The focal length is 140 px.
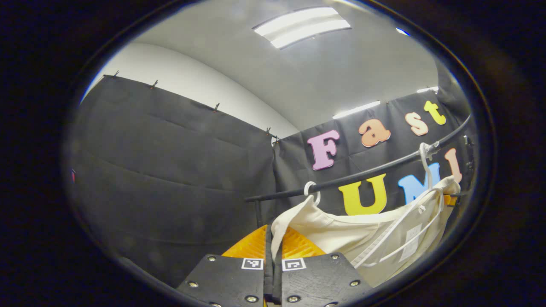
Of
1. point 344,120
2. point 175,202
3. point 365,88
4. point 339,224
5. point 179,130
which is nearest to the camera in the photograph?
point 339,224

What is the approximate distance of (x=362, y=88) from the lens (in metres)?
1.521

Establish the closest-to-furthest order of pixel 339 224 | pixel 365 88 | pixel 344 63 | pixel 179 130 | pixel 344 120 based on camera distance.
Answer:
1. pixel 339 224
2. pixel 179 130
3. pixel 344 120
4. pixel 344 63
5. pixel 365 88

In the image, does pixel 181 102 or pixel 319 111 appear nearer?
pixel 181 102

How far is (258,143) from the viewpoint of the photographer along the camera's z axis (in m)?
1.188

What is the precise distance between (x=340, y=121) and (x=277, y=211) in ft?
3.009

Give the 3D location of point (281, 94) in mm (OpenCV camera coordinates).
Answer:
(132, -1040, 1842)

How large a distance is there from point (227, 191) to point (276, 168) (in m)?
0.492

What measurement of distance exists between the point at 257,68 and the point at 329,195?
176.5 cm

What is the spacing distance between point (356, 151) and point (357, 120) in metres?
0.283

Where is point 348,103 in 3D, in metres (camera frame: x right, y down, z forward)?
(1.255, -0.972, 1.838)

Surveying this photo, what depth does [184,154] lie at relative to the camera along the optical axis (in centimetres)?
63.8

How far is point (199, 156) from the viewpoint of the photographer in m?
0.707

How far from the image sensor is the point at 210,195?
65.4cm

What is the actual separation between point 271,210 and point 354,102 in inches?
85.45

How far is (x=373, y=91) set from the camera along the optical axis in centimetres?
149.0

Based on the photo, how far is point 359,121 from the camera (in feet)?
2.766

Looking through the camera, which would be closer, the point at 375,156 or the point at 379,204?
the point at 379,204

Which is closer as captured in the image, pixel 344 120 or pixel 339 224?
pixel 339 224

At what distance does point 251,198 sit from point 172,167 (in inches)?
19.14

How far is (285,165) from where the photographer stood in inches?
42.92

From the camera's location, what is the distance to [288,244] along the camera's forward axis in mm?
94

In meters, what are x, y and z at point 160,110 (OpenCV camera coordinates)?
(-0.683, -0.312, 0.574)
